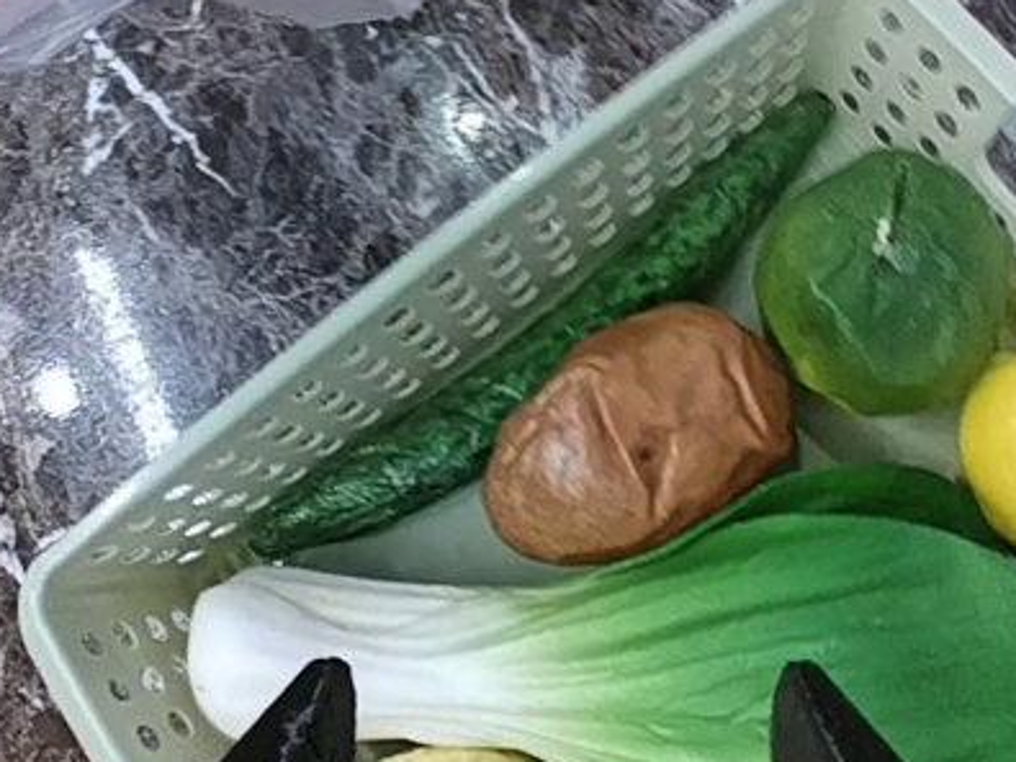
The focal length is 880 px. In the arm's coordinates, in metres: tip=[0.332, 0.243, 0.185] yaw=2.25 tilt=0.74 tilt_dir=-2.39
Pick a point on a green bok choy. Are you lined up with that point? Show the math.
Green bok choy: at (631, 670)
Spot straight below the gripper: (598, 612)
Error right in the image: about 0.009 m
Error up in the image: about -0.013 m
Image right, in the arm's axes = (cos(yaw), sin(yaw)) = (cos(2.25), sin(2.25)) = (-0.628, 0.778)
Image up, in the arm's axes = (-sin(yaw), cos(yaw)) = (-0.778, -0.628)
Move = error right * image right + error up * image up = 0.009 * (-0.628, 0.778) + (-0.013) * (-0.778, -0.628) = (0.004, 0.015) m
Target = tip + move = (0.332, 0.243) + (0.004, 0.015) = (0.336, 0.258) m
Distance to move = sqrt(0.004^2 + 0.015^2) = 0.016 m
Lined up (within 0.02 m)? 0.016 < 0.02, so yes
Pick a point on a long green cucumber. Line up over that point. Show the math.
Long green cucumber: at (425, 451)
Spot straight below the gripper: (598, 612)
Error right in the image: about -0.050 m
Error up in the image: about 0.042 m
Image right, in the arm's axes = (cos(yaw), sin(yaw)) = (cos(2.25), sin(2.25)) = (-0.628, 0.778)
Image up, in the arm's axes = (-sin(yaw), cos(yaw)) = (-0.778, -0.628)
Move = error right * image right + error up * image up = -0.050 * (-0.628, 0.778) + 0.042 * (-0.778, -0.628) = (-0.001, -0.065) m
Target = tip + move = (0.332, 0.243) + (-0.001, -0.065) = (0.331, 0.178) m
Distance to move = sqrt((-0.001)^2 + (-0.065)^2) = 0.065 m
Lined up already (within 0.02 m)? 0.065 >= 0.02, so no
